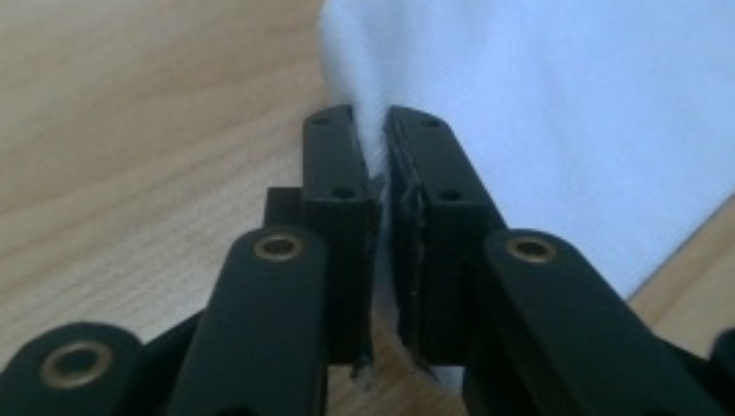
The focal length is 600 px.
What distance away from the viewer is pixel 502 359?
0.08 m

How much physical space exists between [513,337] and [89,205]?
9.0 centimetres

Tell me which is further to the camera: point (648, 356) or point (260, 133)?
point (260, 133)

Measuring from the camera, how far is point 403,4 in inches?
5.23

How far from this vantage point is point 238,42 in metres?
0.14

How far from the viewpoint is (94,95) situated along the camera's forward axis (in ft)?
0.42

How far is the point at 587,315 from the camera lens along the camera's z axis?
67 millimetres

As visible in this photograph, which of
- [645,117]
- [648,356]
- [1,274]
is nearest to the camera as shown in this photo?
[648,356]

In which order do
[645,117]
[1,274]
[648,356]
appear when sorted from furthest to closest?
[645,117] > [1,274] > [648,356]

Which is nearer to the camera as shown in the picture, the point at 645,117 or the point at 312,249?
the point at 312,249

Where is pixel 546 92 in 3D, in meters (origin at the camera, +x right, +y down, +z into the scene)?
(0.039, -0.025, 0.132)

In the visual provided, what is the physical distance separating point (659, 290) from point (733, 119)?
45 mm

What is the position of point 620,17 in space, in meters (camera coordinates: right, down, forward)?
(0.062, -0.047, 0.148)

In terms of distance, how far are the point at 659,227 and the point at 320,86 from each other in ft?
0.25

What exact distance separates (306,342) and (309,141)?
0.04 m

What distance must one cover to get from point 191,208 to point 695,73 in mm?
118

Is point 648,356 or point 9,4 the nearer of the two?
point 648,356

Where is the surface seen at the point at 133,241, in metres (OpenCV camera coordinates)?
(-0.047, 0.007, 0.118)

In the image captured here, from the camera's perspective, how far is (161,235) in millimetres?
119

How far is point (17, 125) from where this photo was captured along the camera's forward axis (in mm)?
124

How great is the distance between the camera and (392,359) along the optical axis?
10.5cm

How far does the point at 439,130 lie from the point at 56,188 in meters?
0.08

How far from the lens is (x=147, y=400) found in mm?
64
